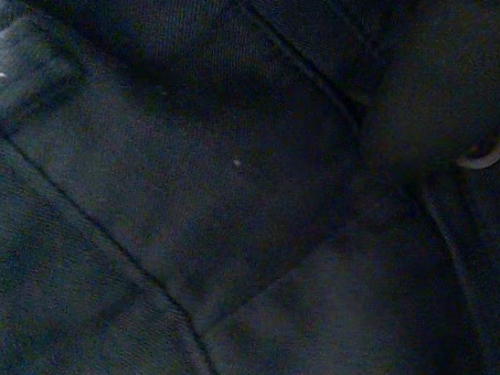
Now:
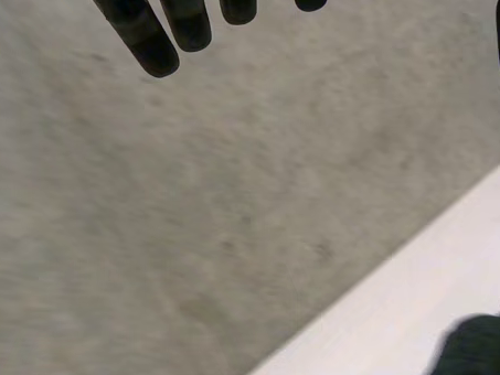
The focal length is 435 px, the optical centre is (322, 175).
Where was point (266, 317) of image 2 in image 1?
out of view
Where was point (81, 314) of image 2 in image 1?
out of view
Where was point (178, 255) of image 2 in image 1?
out of view
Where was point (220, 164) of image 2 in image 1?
out of view
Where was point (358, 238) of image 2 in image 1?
out of view
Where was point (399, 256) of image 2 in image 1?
out of view
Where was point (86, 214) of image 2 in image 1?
out of view
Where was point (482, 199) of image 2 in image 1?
out of view
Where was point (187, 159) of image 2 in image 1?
out of view
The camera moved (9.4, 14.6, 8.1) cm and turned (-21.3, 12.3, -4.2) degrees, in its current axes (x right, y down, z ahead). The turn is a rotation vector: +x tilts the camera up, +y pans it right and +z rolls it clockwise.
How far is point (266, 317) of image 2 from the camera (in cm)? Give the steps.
Match in image 1: out of view, so can't triangulate
Estimated depth ≈ 56.3 cm
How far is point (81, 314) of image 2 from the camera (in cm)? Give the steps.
Match in image 1: out of view, so can't triangulate
Estimated depth ≈ 46.5 cm
